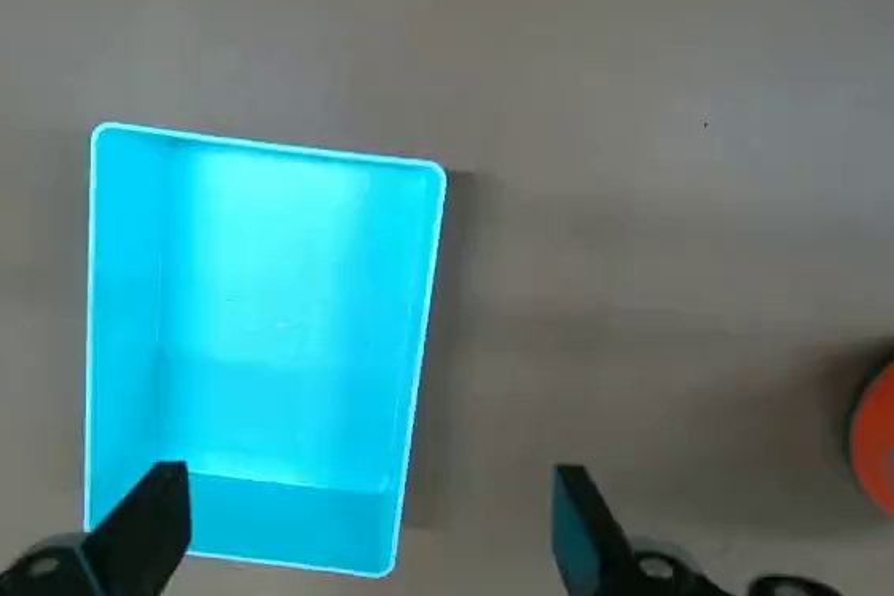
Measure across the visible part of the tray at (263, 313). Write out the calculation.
True span ≈ 33.5 cm
Edges: (221, 558), (272, 143)
Span in the image = √((272 − 221)² + (558 − 143)²) = 418 px
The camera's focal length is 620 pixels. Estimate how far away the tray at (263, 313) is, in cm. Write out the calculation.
Distance = focal length × true span ÷ span in the image = 620 × 33.5 ÷ 418 = 49.7 cm
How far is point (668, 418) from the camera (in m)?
0.555
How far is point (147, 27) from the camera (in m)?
0.493
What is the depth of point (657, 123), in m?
0.503
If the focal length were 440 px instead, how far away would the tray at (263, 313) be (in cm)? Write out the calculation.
Distance = focal length × true span ÷ span in the image = 440 × 33.5 ÷ 418 = 35.3 cm
